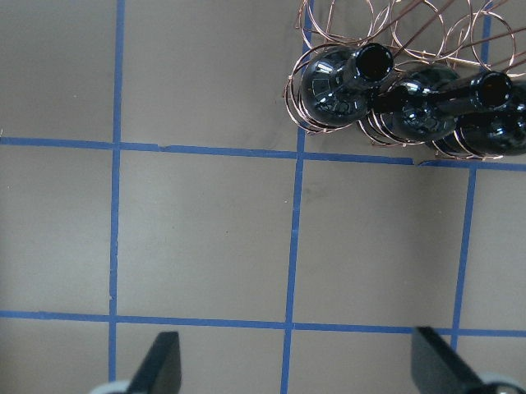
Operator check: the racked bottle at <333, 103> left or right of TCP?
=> Right.
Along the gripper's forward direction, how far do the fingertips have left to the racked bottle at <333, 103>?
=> 18.5 cm.
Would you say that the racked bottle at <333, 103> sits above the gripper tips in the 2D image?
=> Yes.
